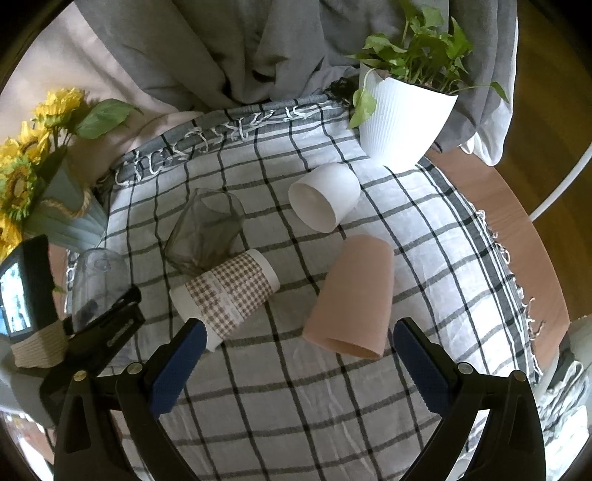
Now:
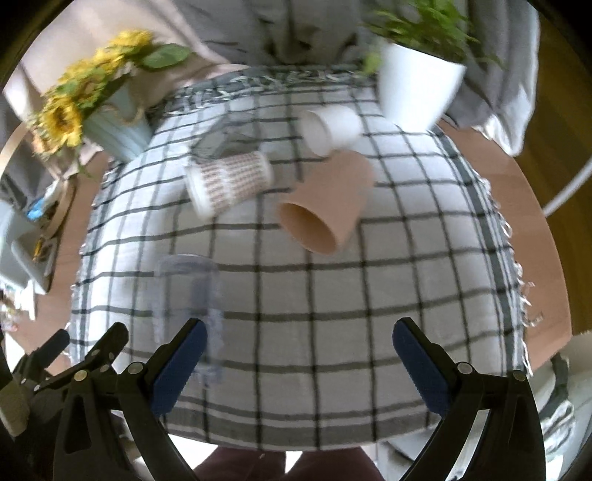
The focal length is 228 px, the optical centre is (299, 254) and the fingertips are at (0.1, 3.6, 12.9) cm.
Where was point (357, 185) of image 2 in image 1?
[385, 282]
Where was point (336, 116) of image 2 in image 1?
[335, 185]
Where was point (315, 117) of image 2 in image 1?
[308, 189]
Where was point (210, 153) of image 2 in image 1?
[185, 247]
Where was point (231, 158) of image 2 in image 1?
[222, 270]
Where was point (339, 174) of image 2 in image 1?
[365, 279]
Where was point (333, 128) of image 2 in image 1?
[333, 201]
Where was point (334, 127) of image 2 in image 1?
[334, 200]
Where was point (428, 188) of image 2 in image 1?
[435, 241]
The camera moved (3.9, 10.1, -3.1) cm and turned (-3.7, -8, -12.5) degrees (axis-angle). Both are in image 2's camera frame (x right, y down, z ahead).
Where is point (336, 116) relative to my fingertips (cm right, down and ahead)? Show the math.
Same point in image 1: (335, 185)
Lens distortion: too large to triangulate
Depth ≈ 24.7 cm
Right of the camera ≈ 4.7 cm
Down from the camera ≈ -17.4 cm
From the fingertips = (right, down, depth) - fingertips = (4.7, -17.4, 24.7) - (0.1, 3.6, 12.9) = (4.6, -21.0, 11.8) cm
Between the fingers? no
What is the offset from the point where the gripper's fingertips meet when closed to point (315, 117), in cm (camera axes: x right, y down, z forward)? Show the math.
Same point in image 1: (308, 189)
Lens distortion: too large to triangulate
Depth ≈ 25.2 cm
Right of the camera ≈ 2.0 cm
Down from the camera ≈ -17.4 cm
From the fingertips = (right, down, depth) - fingertips = (2.0, -17.4, 25.2) - (0.1, 3.6, 12.9) = (1.9, -21.0, 12.3) cm
Between the fingers? no
